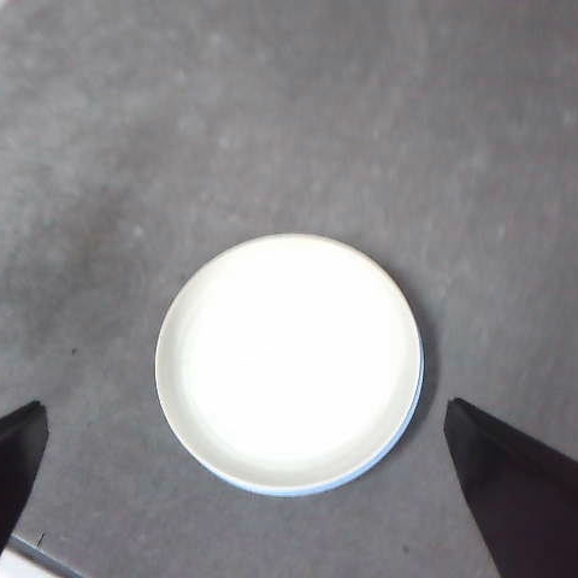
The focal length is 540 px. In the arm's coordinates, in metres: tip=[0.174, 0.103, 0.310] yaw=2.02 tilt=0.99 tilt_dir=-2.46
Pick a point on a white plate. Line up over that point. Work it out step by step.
White plate: at (290, 354)
Spot straight below the gripper: (386, 568)
Error right in the image ≈ -0.054 m
Error up in the image ≈ 0.154 m
Image right, in the arm's axes = (cos(yaw), sin(yaw)) = (cos(2.02), sin(2.02)) = (-0.434, 0.901)
Image up, in the arm's axes = (-sin(yaw), cos(yaw)) = (-0.901, -0.434)
Move = error right × image right + error up × image up = -0.054 × (-0.434, 0.901) + 0.154 × (-0.901, -0.434) = (-0.115, -0.115) m
New position = tip + move = (0.174, 0.103) + (-0.115, -0.115) = (0.059, -0.012) m
Distance to move = √((-0.115)² + (-0.115)²) = 0.163 m
Lined up already (within 0.02 m)? 0.163 ≥ 0.02, so no
